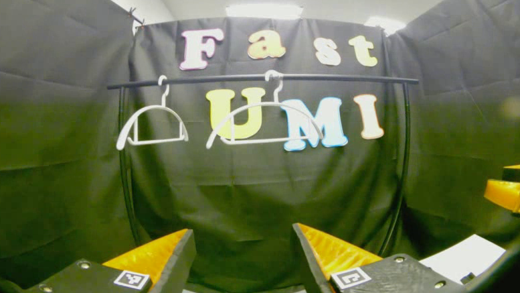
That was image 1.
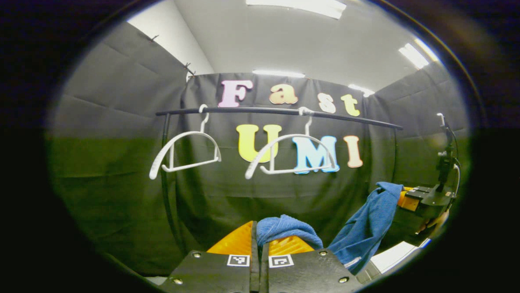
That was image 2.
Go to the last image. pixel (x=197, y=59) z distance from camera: 171 centimeters
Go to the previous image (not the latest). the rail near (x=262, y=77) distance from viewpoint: 52 centimeters
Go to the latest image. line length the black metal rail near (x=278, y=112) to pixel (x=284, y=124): 64 centimeters
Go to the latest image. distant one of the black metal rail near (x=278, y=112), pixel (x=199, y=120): Pixel (x=199, y=120)
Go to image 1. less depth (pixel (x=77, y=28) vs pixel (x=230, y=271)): Pixel (x=77, y=28)
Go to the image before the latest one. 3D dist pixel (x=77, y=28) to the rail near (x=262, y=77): 107 centimeters
